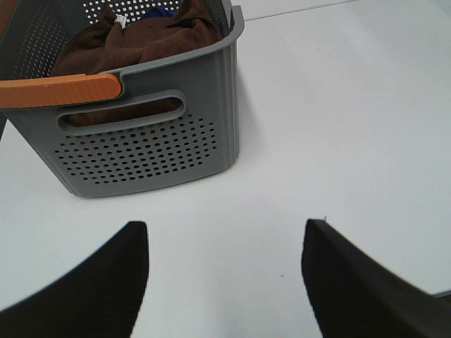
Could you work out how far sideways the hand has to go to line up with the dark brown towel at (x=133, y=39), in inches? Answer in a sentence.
The left-right offset of the dark brown towel at (x=133, y=39) with respect to the end effector is 4.8 in to the left.

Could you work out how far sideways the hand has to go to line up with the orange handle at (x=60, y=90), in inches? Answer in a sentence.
The left-right offset of the orange handle at (x=60, y=90) with respect to the end effector is 5.3 in to the left.

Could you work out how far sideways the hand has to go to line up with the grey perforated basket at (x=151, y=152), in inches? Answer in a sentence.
The left-right offset of the grey perforated basket at (x=151, y=152) with respect to the end effector is 3.0 in to the left.

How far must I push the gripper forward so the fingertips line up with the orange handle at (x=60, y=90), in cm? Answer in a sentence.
Along the tool axis, the orange handle at (x=60, y=90) sits beyond the tool tip by 19.6 cm.

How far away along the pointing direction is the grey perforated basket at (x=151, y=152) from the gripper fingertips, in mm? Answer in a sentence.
Moving straight along its axis, the tool tip reaches the level of the grey perforated basket at (x=151, y=152) after 263 mm.

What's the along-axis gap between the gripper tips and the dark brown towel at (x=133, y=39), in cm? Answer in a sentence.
Looking down the gripper's axis, the fingertips are behind the dark brown towel at (x=133, y=39) by 41.7 cm.

